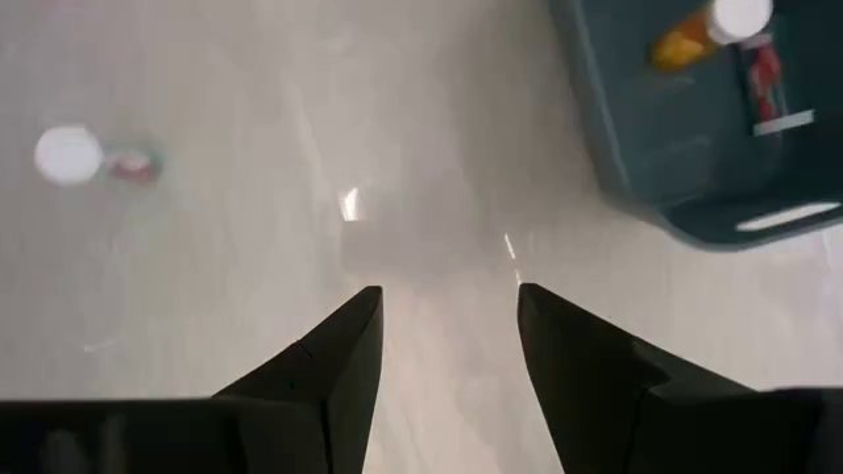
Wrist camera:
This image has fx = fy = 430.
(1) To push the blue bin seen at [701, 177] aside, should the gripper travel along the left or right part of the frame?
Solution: Right
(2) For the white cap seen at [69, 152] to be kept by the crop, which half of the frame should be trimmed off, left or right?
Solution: Right
